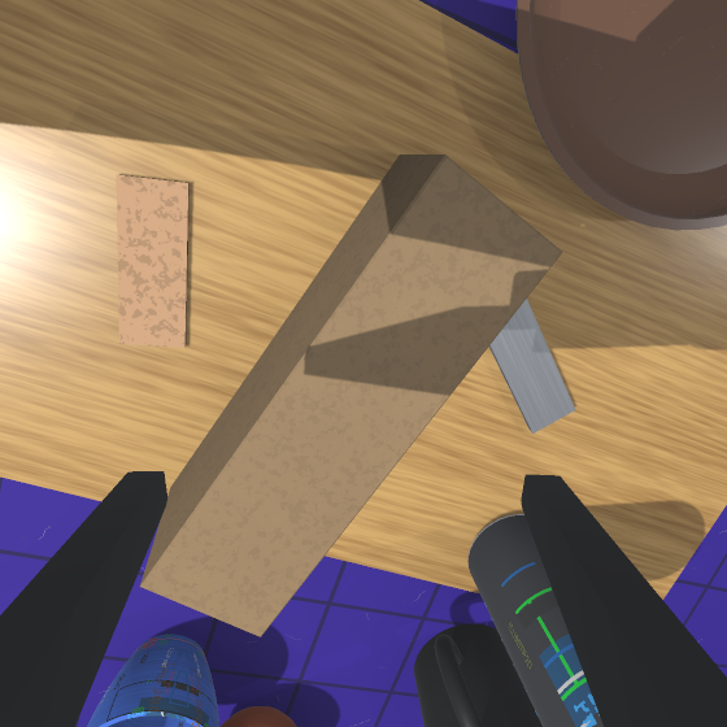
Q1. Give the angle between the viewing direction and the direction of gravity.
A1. About 22 degrees.

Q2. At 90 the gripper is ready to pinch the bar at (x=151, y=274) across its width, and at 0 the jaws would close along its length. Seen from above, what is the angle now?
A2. About 84 degrees.

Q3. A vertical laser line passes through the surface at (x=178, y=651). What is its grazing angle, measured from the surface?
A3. About 17 degrees.

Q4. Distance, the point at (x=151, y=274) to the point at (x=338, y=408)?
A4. About 10.6cm.

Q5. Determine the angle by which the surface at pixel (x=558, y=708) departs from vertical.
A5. About 0 degrees.

